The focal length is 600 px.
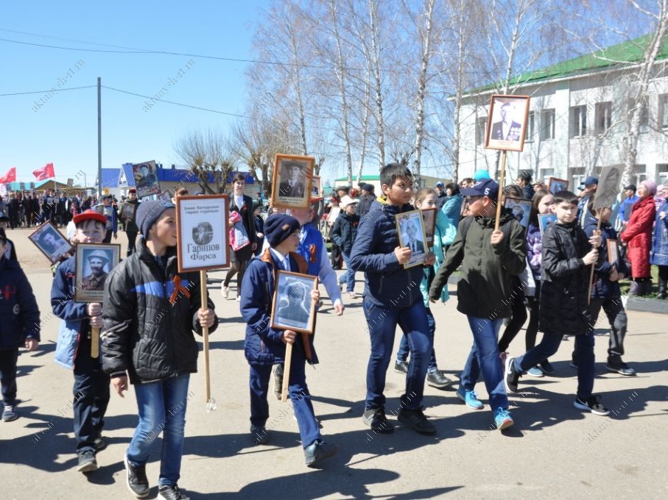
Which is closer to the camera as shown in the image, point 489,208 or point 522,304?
point 489,208

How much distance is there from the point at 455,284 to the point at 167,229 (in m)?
9.26

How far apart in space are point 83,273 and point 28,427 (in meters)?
1.66

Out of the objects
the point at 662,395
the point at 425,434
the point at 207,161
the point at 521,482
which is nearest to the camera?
the point at 521,482

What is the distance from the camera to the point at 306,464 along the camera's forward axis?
13.8ft

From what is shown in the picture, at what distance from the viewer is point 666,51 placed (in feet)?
64.2

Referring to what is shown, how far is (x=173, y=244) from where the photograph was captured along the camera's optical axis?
12.0 ft

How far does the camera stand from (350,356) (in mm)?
7121

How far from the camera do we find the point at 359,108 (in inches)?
1038

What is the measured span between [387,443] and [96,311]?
2.38 m

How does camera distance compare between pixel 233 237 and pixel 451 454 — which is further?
pixel 233 237

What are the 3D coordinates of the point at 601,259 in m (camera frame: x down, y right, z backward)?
(0.09, 2.44, -5.43)

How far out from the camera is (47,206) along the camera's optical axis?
35917mm

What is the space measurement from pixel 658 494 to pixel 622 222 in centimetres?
960

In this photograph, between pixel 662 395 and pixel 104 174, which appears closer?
pixel 662 395

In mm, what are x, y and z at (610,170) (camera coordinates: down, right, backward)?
(-792, 2745, -5912)

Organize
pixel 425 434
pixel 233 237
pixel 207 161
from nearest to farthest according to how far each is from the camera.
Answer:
pixel 425 434, pixel 233 237, pixel 207 161

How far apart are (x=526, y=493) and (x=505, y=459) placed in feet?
1.65

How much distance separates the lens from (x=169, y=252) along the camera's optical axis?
3.72 meters

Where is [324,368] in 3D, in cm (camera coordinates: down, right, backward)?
(132, -11, -665)

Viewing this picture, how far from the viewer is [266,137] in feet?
126

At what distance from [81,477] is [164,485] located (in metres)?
0.84

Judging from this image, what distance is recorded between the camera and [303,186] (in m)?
5.69
